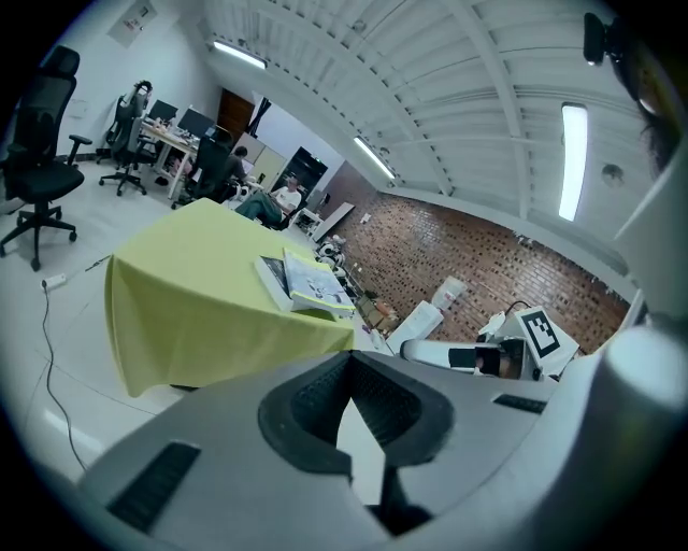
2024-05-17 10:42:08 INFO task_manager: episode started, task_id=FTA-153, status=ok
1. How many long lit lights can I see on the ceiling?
Three
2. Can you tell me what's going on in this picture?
A wide, tilted fisheye view from a gripper shows an office or lab with a cloth-covered table holding books, people sitting near desks in the background, and a brick wall.
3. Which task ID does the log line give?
FTA-153
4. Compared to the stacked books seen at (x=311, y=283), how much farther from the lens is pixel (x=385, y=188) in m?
3.93 m
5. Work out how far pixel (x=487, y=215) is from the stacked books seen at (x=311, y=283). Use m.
3.06 m
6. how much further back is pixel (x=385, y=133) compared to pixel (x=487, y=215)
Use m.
0.51 m
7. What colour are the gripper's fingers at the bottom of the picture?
Black
